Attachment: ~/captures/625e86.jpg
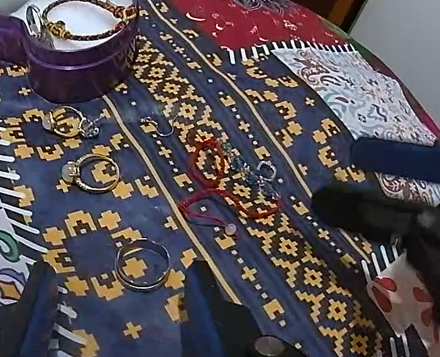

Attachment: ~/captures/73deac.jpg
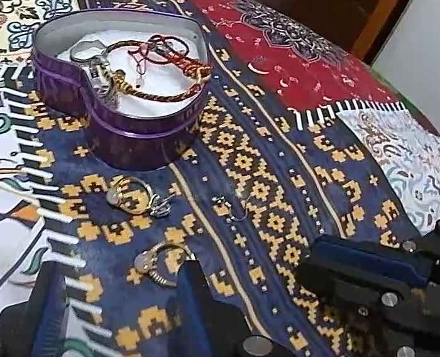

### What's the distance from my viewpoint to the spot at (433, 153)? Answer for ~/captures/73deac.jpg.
approximately 272 mm

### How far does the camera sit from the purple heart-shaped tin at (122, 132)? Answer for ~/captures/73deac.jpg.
approximately 167 mm

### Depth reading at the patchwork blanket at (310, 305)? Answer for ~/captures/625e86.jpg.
approximately 152 mm

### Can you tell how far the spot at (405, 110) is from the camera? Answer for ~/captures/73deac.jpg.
approximately 325 mm

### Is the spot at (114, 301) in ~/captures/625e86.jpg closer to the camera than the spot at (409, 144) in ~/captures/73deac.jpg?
yes

